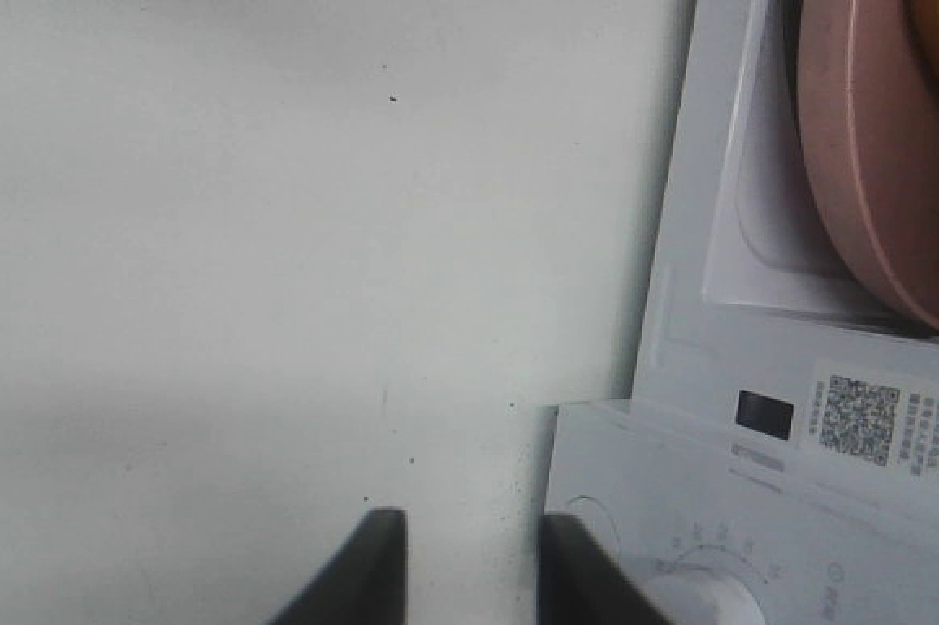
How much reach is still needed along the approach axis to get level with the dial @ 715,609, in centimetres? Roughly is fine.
8 cm or so.
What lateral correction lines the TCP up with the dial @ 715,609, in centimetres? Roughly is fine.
Just about 6 cm right.
